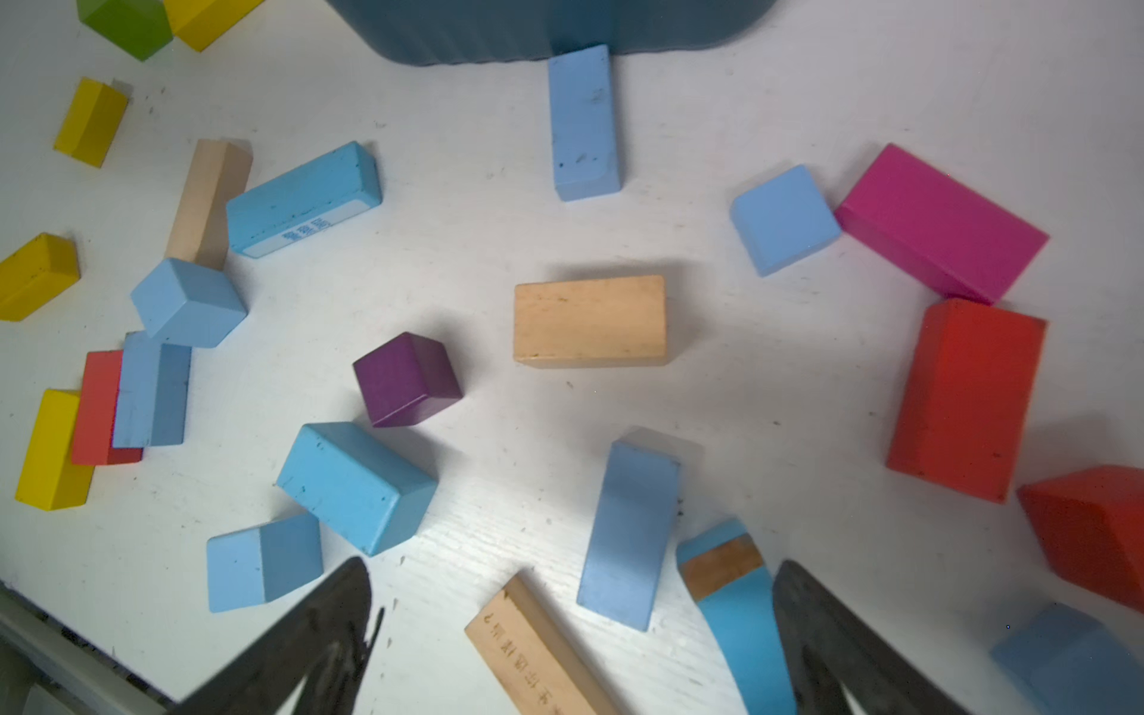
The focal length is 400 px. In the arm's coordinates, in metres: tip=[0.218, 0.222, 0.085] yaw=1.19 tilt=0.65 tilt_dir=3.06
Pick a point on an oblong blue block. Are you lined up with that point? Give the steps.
Oblong blue block: pixel (629, 532)
Spot straight below the gripper: (612, 520)
Offset right in the image: about 0.007 m
Offset up in the image: about -0.004 m
Image right, in the arm's axes = (cos(yaw), sin(yaw)) = (cos(1.19), sin(1.19)) = (0.372, 0.928)
Image up, in the arm's axes = (-sin(yaw), cos(yaw)) = (-0.928, 0.372)
Move = offset right * image right + offset up * image up = 0.007 * (0.372, 0.928) + (-0.004) * (-0.928, 0.372) = (0.006, 0.005) m
Goal = tip + move = (0.218, 0.222) + (0.006, 0.005) = (0.224, 0.227) m
Length of the move = sqrt(0.006^2 + 0.005^2) = 0.008 m
Lined up (within 0.02 m)? 0.008 < 0.02, so yes
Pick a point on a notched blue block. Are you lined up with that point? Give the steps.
Notched blue block: pixel (733, 606)
Spot straight below the gripper: (612, 520)
Offset right in the image: about 0.043 m
Offset up in the image: about -0.025 m
Image right, in the arm's axes = (cos(yaw), sin(yaw)) = (cos(1.19), sin(1.19)) = (0.372, 0.928)
Image up, in the arm's axes = (-sin(yaw), cos(yaw)) = (-0.928, 0.372)
Move = offset right * image right + offset up * image up = 0.043 * (0.372, 0.928) + (-0.025) * (-0.928, 0.372) = (0.039, 0.031) m
Goal = tip + move = (0.218, 0.222) + (0.039, 0.031) = (0.257, 0.253) m
Length of the move = sqrt(0.039^2 + 0.031^2) = 0.050 m
Lined up (within 0.02 m)? 0.050 >= 0.02, so no
